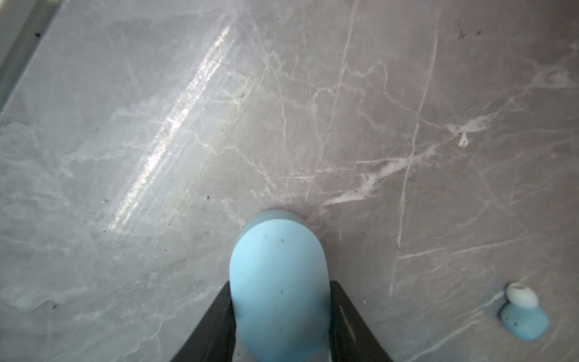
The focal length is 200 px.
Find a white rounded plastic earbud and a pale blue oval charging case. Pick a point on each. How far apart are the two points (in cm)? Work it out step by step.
White rounded plastic earbud: at (521, 296), depth ≈ 11.6 cm
Pale blue oval charging case: at (278, 267), depth ≈ 8.0 cm
Difference in the image plane ≈ 14.2 cm
Depth difference = 11.6 − 8.0 = 3.6 cm
Straight-line distance = √(difference in the image plane² + depth difference²) = √(14.2² + 3.6²) = 14.6 cm
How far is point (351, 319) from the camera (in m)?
0.069
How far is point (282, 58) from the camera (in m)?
0.100
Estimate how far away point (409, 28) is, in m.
0.106
